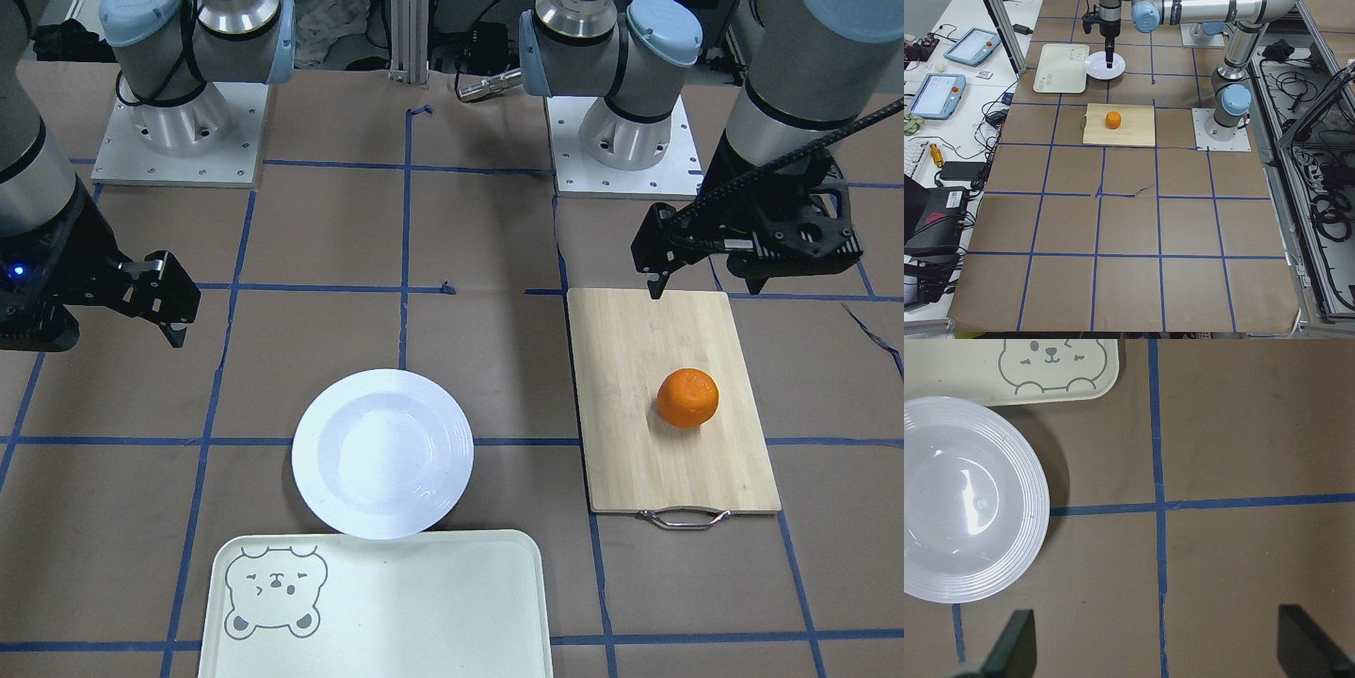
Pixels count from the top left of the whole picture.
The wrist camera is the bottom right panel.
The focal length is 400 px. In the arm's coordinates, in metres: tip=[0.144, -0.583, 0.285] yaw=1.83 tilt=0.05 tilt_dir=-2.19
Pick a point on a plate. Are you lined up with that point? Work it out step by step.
Plate: at (942, 499)
Going straight down, the gripper lands at: (1143, 504)
Gap right in the picture ≈ -0.225 m
Gap up in the picture ≈ 0.010 m
Picture right, in the arm's axes = (cos(yaw), sin(yaw)) = (cos(1.83), sin(1.83)) = (-0.256, 0.967)
Picture up, in the arm's axes = (-sin(yaw), cos(yaw)) = (-0.967, -0.256)
Move = gap right * picture right + gap up * picture up = -0.225 * (-0.256, 0.967) + 0.010 * (-0.967, -0.256) = (0.048, -0.220) m
Target = tip + move = (0.144, -0.583) + (0.048, -0.220) = (0.192, -0.803) m
Length of the move = sqrt(0.048^2 + (-0.220)^2) = 0.225 m
Lined up (within 0.02 m)? 0.225 >= 0.02, so no
